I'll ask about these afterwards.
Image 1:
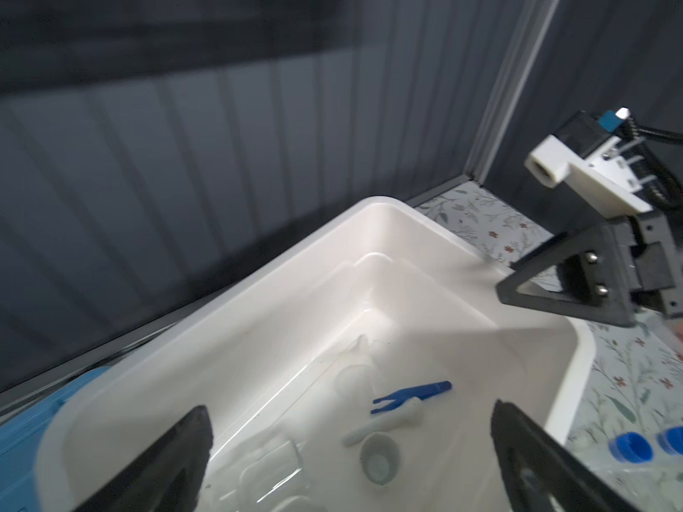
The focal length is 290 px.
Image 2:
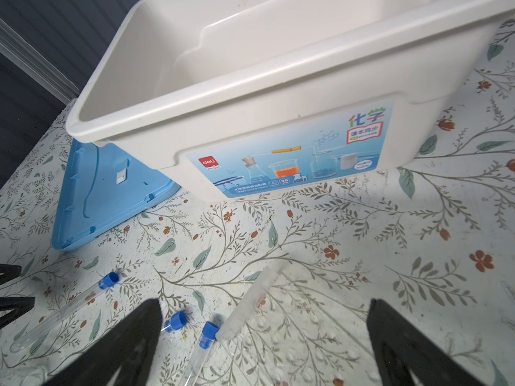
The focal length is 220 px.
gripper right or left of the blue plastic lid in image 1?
left
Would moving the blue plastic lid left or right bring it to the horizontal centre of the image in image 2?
right
